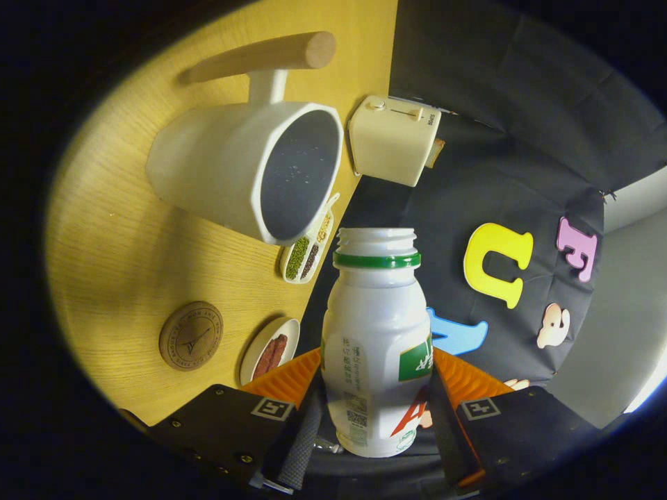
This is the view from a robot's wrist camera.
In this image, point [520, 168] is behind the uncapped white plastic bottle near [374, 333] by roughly 61.9 cm.
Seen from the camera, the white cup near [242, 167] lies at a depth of 7.3 cm.
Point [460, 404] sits 5.7 cm from the camera.
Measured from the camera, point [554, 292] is 60.7 cm away.
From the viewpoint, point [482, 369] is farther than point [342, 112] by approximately 26.6 cm.
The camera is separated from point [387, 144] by 38.3 cm.
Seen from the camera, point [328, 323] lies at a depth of 9.9 cm.
